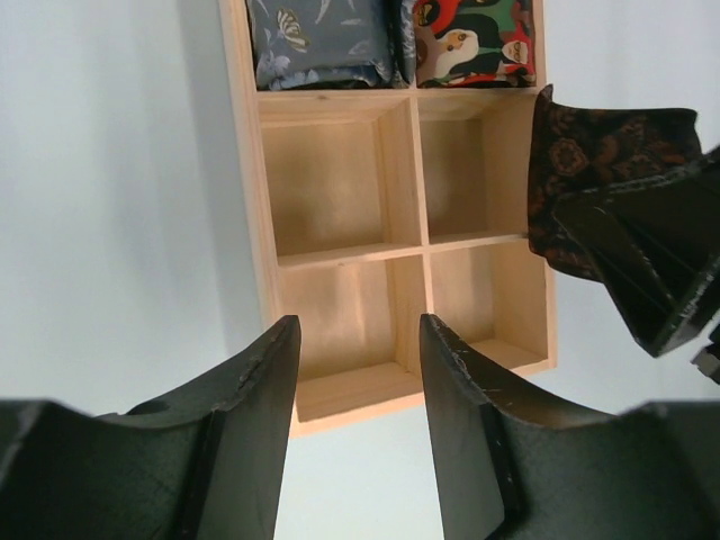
The distance from the camera to point 538,82 is 21.5 centimeters.
Point 39,388 sits 20.9 centimeters from the camera.
Between point 648,398 and point 459,431, the object deeper in the scene is point 648,398.
The distance separating point 459,431 and point 606,334 is roughly 29.0 centimeters.
The distance separating point 268,277 and point 648,398 is roughly 33.3 centimeters.
From the lens, point 295,287 is about 23.5 centimeters away.
The camera is separated from point 606,334 by 32.7 centimeters.
Point 268,277 is at a depth of 18.6 centimeters.
